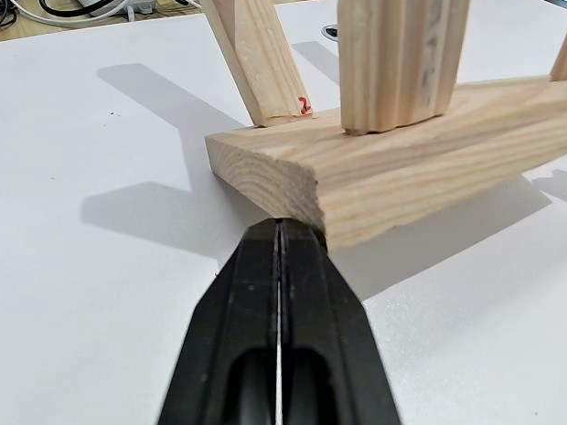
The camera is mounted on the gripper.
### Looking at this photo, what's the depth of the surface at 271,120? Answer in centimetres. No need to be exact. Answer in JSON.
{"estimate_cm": 18}

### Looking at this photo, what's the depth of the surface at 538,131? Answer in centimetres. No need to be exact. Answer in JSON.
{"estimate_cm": 12}

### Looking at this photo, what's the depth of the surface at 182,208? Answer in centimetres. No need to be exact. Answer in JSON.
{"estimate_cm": 17}

